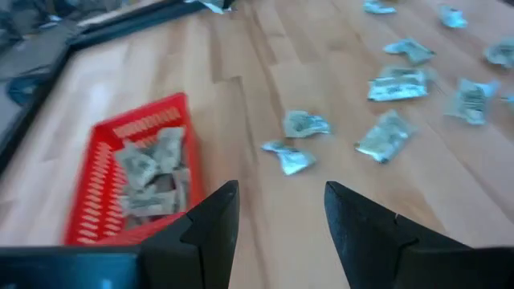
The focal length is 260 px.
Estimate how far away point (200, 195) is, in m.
0.226
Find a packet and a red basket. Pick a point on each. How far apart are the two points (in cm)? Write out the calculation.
Packet: pixel (382, 143), depth ≈ 24.5 cm
Red basket: pixel (97, 221), depth ≈ 23.5 cm
Difference in the image plane ≈ 27.4 cm
Depth difference = 24.5 - 23.5 = 1.0 cm
Distance = sqrt(difference in the image plane^2 + depth difference^2) = sqrt(27.4^2 + 1.0^2) = 27.4 cm
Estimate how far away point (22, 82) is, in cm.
47.2
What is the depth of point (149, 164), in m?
0.266
